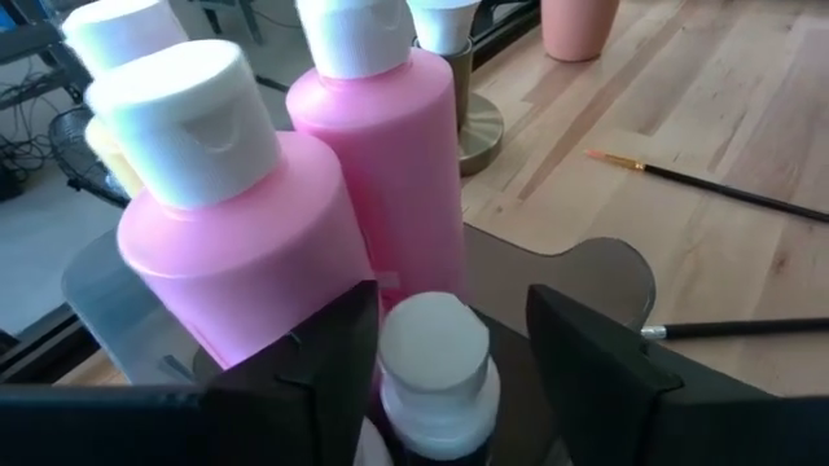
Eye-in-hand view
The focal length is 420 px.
Question: In the end effector's frame, what is the left/right and up/down move toward the yellow bottle located at (110, 161) in cm?
Answer: 9.8 cm to the left / 3.5 cm up.

Question: Is the tiny white-capped bottle located at (439, 369) less than 5 cm away from the gripper tips or not? (Y/N)
Answer: Y.

Question: Along the approach axis, how far is the yellow bottle located at (110, 161) ahead of the jaws in cm?
Answer: 2.3 cm.

